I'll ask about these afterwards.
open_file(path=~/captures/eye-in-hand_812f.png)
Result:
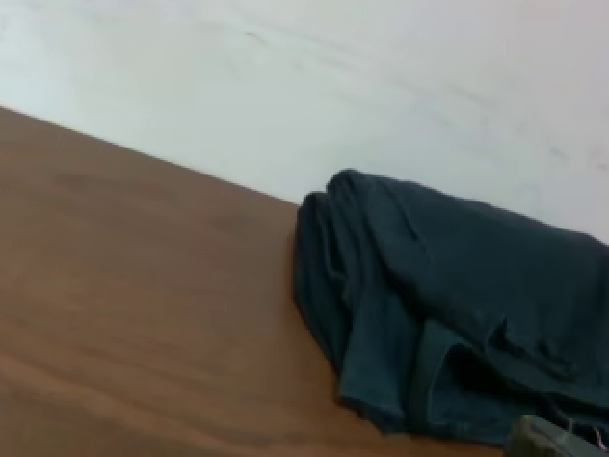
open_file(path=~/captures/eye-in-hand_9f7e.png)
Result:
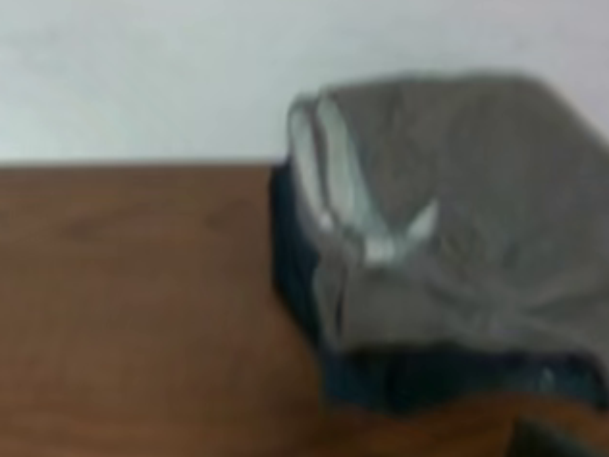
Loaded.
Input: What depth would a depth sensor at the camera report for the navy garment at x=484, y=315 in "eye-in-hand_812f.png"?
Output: About 39.5 cm
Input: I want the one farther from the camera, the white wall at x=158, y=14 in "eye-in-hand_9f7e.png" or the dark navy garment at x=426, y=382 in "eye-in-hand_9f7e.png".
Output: The white wall
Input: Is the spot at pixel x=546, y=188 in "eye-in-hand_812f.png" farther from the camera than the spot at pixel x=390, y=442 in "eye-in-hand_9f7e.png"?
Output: Yes
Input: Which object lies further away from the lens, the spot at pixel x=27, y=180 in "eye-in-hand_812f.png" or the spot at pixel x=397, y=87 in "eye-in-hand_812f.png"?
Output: The spot at pixel x=397, y=87 in "eye-in-hand_812f.png"
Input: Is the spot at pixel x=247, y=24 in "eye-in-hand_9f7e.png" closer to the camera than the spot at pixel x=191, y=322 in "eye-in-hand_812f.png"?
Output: No
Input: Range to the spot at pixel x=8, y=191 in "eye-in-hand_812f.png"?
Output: About 45.6 cm
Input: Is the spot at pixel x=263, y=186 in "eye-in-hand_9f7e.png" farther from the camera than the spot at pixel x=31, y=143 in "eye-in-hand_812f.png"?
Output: Yes
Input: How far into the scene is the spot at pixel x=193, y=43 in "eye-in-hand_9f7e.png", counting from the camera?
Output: About 56.5 cm
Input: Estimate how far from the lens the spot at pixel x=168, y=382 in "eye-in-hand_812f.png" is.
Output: About 35.1 cm
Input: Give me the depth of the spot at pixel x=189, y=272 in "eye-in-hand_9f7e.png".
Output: About 54.3 cm
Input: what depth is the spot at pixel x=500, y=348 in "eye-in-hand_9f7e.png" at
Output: About 40.0 cm
